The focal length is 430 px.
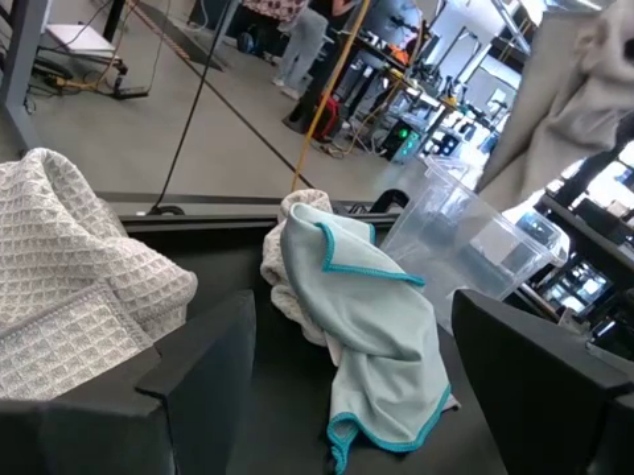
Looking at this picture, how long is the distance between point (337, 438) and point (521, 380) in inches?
9.68

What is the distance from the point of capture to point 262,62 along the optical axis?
5.43m

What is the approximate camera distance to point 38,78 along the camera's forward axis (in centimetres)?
230.7

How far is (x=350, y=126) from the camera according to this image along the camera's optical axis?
15.396 feet

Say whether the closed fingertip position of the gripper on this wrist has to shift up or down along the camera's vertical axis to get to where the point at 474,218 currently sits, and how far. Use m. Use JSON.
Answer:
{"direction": "up", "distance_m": 0.041}

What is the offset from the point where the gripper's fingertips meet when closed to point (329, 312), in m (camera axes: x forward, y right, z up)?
(0.220, 0.000, -0.037)

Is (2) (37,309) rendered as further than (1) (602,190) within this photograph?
No

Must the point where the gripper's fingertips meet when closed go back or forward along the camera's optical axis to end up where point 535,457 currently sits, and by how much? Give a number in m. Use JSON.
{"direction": "back", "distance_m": 0.035}

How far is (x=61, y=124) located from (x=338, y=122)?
112.38 inches

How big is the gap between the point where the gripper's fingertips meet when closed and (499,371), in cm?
3.7

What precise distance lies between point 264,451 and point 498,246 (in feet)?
1.07

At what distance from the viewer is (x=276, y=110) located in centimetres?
454.7

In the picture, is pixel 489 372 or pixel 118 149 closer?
pixel 489 372

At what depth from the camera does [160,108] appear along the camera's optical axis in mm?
2932

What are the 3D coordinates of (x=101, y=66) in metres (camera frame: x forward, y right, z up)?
(2.638, -1.338, 1.059)

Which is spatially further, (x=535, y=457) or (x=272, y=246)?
(x=272, y=246)

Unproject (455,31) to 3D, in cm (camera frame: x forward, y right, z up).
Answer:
(459.0, 147.3, 220.7)

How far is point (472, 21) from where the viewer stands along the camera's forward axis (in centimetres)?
456.3

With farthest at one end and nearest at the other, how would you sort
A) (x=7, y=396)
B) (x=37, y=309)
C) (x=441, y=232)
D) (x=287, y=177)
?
(x=287, y=177)
(x=441, y=232)
(x=37, y=309)
(x=7, y=396)

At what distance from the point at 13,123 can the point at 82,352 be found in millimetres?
2116

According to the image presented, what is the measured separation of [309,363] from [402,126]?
4789 mm

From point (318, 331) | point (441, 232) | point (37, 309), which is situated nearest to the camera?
point (37, 309)

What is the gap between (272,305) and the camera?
0.39 meters

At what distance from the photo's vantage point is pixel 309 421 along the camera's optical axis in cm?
30.5

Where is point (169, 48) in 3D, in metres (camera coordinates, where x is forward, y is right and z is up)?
(3.984, -1.373, 1.765)

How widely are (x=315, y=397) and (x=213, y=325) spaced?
26.6cm

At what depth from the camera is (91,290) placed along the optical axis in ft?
0.68
